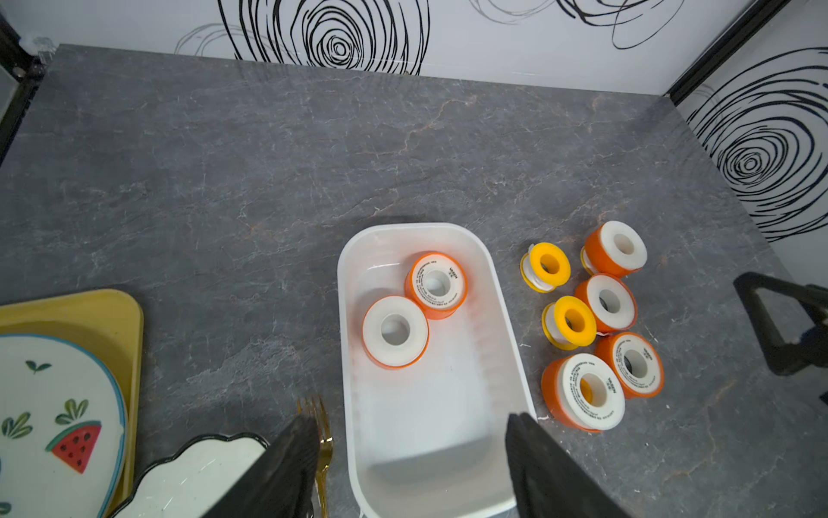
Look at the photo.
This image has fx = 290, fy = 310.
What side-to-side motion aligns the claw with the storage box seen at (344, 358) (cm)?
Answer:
The lateral offset of the storage box seen at (344, 358) from the gripper fingertips is 5.7 cm left.
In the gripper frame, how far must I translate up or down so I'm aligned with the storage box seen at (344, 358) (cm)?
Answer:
The gripper's vertical error to the storage box seen at (344, 358), expressed in its own frame, is 9.2 cm down.
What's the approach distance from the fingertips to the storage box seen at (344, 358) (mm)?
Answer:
The approach depth from the fingertips to the storage box seen at (344, 358) is about 123 mm.
